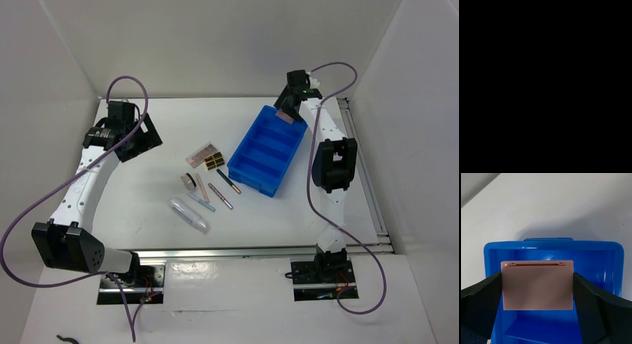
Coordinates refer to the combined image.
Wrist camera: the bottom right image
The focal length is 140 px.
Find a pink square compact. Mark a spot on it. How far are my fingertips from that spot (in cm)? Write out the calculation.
Where the fingertips would meet: pixel (537, 275), depth ≈ 14.9 cm
Pink square compact: pixel (537, 285), depth ≈ 14.0 cm
Ahead = object depth − fingertip depth = 14.0 − 14.9 = -0.9 cm
Right of the fingertips ≈ 0.0 cm
Down from the fingertips ≈ 0.9 cm
Total distance = √(ahead² + right² + down²) = √((-0.9)² + 0.0² + 0.9²) = 1.3 cm
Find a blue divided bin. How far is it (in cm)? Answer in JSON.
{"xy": [603, 249], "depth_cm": 17.1}
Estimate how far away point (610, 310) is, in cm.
6.4
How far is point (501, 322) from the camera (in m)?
0.256
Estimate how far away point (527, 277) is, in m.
0.139
